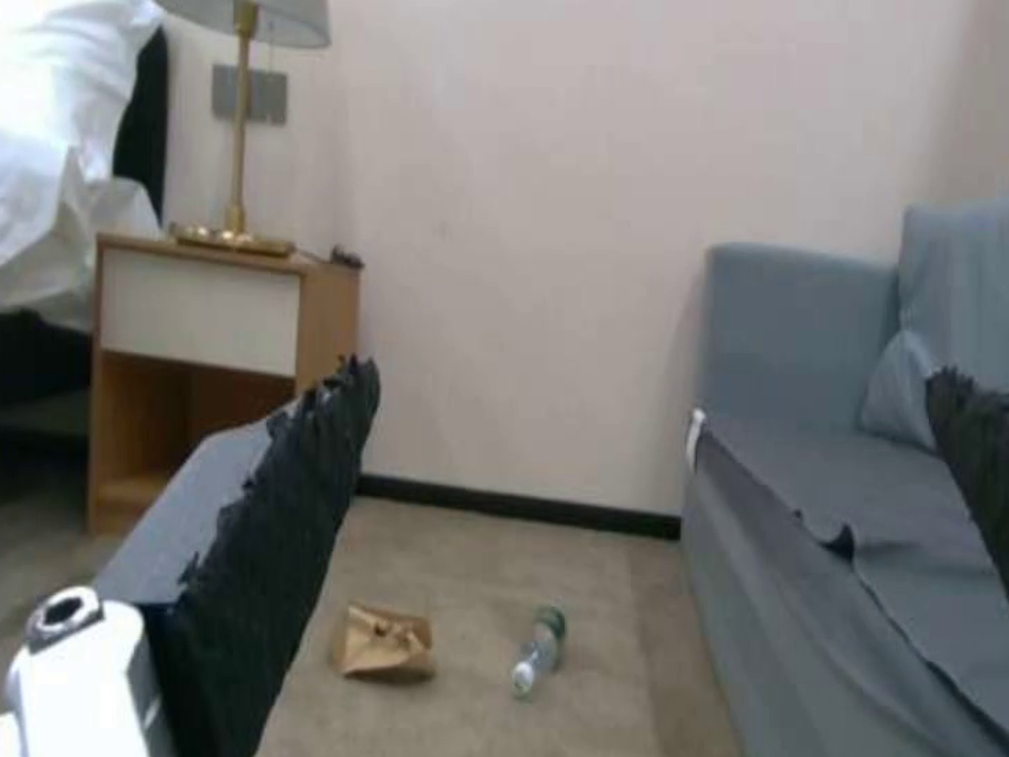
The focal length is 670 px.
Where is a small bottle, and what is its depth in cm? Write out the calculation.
Position in the image: (539, 649)
Edge pixels: (522, 696), (561, 611)
Apparent size = √((561 − 522)² + (696 − 611)²) = 94 px
Real size ≈ 14.3 cm
Depth = focal length × real size / apparent size = 670 × 14.3 / 94 = 101.9 cm
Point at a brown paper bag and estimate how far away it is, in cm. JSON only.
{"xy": [385, 640], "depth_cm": 100.2}
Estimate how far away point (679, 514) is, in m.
1.720
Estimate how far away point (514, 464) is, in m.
1.691
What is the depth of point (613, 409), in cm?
169.2
